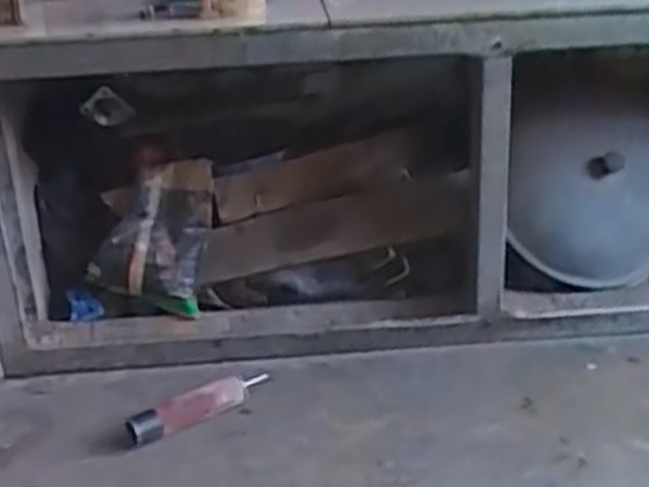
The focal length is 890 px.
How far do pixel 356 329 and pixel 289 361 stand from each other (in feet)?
0.29

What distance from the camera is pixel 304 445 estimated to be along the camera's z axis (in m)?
0.90

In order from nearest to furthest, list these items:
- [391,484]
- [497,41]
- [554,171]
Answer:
1. [391,484]
2. [497,41]
3. [554,171]

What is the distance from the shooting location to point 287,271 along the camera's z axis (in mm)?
1129

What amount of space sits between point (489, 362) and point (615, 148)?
0.32 meters

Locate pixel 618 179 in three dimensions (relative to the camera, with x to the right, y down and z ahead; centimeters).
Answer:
(36.6, -8.0, 110.5)

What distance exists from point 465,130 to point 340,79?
166 mm

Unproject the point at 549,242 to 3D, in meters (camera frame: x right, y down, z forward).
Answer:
(0.273, -0.001, 1.076)

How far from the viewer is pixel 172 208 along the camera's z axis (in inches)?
44.00

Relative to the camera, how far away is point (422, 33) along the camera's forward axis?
38.26 inches

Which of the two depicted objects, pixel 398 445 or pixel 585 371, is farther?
pixel 585 371

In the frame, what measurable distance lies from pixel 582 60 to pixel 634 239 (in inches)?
9.43

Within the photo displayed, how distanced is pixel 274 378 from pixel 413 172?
33.3cm

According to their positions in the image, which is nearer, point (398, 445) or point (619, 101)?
point (398, 445)

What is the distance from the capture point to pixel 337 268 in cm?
113.0

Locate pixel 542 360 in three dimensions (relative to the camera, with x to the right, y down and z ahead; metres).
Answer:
(0.256, 0.137, 1.041)

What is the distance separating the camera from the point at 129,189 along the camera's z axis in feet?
3.68

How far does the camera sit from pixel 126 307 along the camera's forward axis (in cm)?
112.1

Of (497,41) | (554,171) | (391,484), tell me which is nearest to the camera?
(391,484)

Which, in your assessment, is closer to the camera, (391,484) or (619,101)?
(391,484)

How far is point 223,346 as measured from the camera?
3.481 feet

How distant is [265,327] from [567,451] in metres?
0.39

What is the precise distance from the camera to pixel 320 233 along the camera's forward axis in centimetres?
110.2
